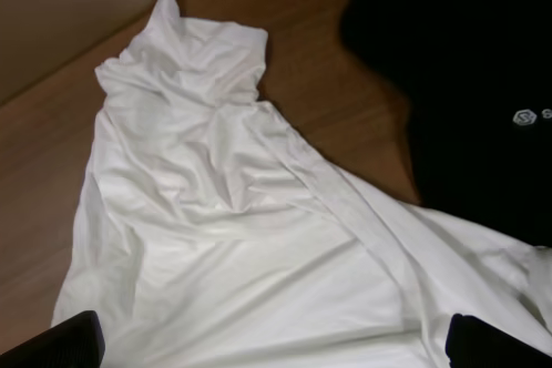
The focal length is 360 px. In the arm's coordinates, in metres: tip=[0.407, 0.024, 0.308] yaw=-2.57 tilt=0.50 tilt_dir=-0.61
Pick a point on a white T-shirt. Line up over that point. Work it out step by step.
White T-shirt: at (275, 284)
Where the gripper would land: (342, 238)
Offset right in the image ≈ -0.076 m
Offset up in the image ≈ -0.056 m
Image right, in the arm's axes = (cos(yaw), sin(yaw)) = (cos(-2.57), sin(-2.57)) = (-0.841, -0.541)
Image up, in the arm's axes = (-sin(yaw), cos(yaw)) = (0.541, -0.841)
Move = offset right × image right + offset up × image up = -0.076 × (-0.841, -0.541) + (-0.056) × (0.541, -0.841) = (0.034, 0.088) m
New position = tip + move = (0.407, 0.024) + (0.034, 0.088) = (0.441, 0.112) m
Distance to move = √(0.034² + 0.088²) = 0.094 m
Lined up to begin with (within 0.02 m)? 0.094 ≥ 0.02, so no
